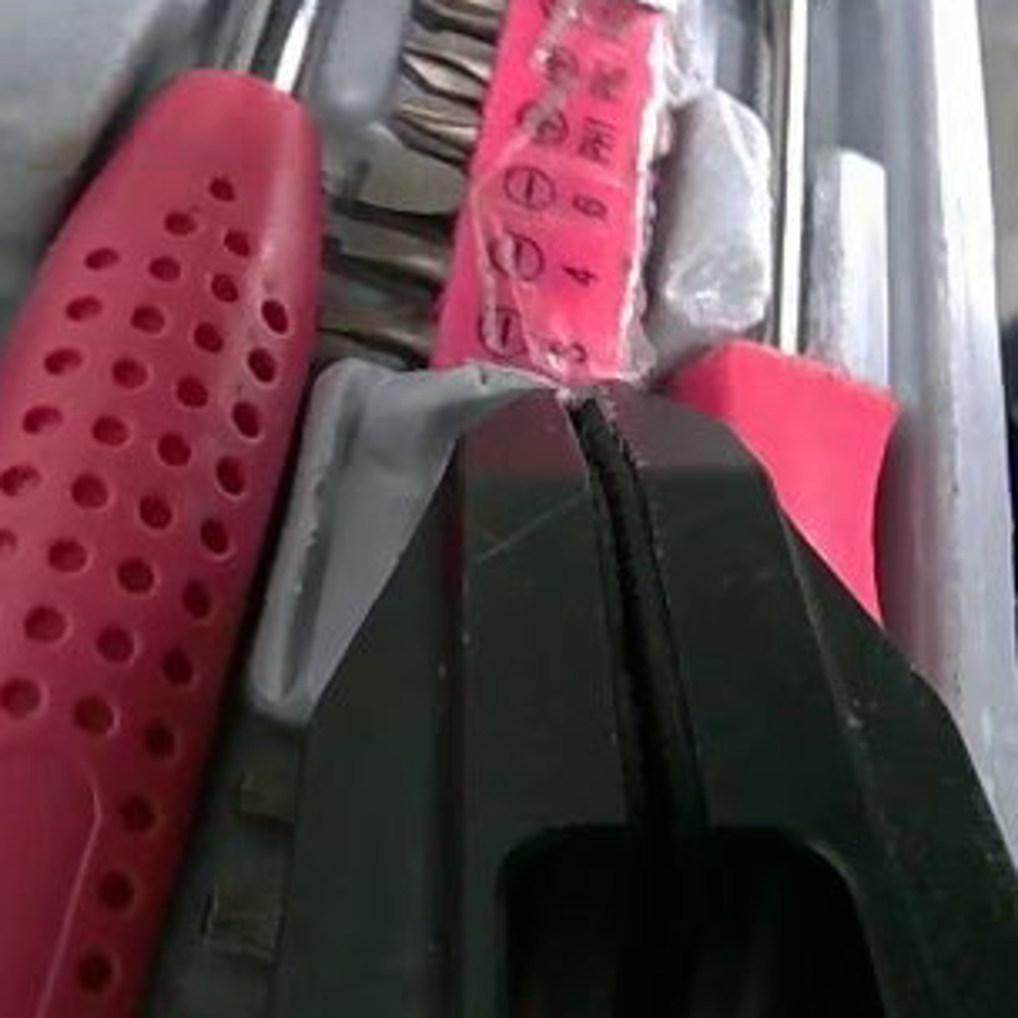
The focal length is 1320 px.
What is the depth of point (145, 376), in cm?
9.4
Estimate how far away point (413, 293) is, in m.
0.12
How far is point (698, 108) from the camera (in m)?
0.13
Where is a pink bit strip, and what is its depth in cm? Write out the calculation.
Location: (557, 182)
Endpoints: (470, 161), (651, 192)
Apparent size = sqrt((651 - 470)^2 + (192 - 161)^2) = 184 px
Actual size: about 1.7 cm
Depth = focal length * actual size / apparent size = 1320 * 1.7 / 184 = 12.2 cm
